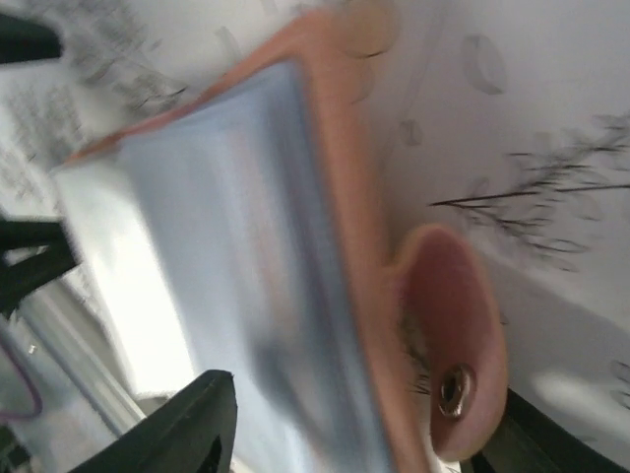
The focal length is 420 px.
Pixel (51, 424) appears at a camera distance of 45.4 centimeters.
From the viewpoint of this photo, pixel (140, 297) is 14.7 centimeters away.
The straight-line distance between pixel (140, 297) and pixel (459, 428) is 11.3 centimeters.
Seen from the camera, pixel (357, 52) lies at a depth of 8.2 centimeters.
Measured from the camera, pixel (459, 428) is 7.4 centimeters away.
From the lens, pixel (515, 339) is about 8.2 centimeters away.
